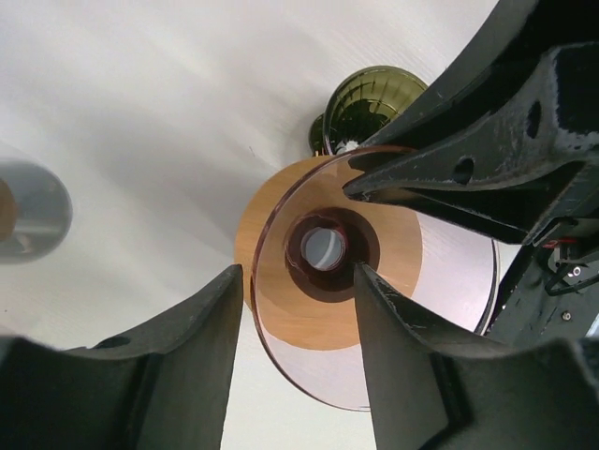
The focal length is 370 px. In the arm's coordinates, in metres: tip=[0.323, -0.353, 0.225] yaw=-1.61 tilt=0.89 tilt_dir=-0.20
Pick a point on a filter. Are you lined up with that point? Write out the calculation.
Filter: pixel (302, 234)
Going straight down, the gripper lands at: (276, 257)
Gap right in the picture ≈ 0.017 m
Gap up in the picture ≈ 0.013 m
Picture right, in the arm's axes = (cos(yaw), sin(yaw)) = (cos(-1.61), sin(-1.61)) = (-0.039, -0.999)
Picture up, in the arm's axes = (-sin(yaw), cos(yaw)) = (0.999, -0.039)
Move = gap right · picture right + gap up · picture up = 0.017 · (-0.039, -0.999) + 0.013 · (0.999, -0.039) = (0.012, -0.017) m
Goal = tip + move = (0.323, -0.353) + (0.012, -0.017) = (0.335, -0.370) m
Length of the move = √(0.012² + (-0.017)²) = 0.021 m
Lined up (within 0.02 m)? 0.021 ≥ 0.02, so no
